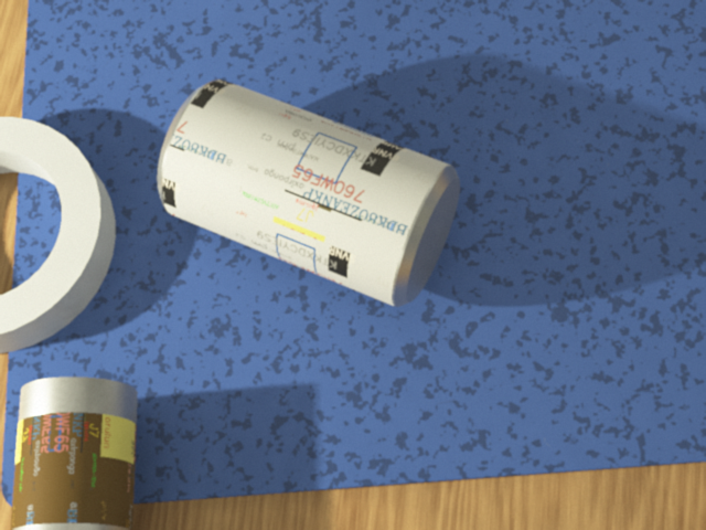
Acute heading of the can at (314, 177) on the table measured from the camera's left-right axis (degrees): 25
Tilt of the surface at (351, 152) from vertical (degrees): 68
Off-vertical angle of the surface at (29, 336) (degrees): 0
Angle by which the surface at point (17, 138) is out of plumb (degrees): 90
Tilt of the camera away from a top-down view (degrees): 22
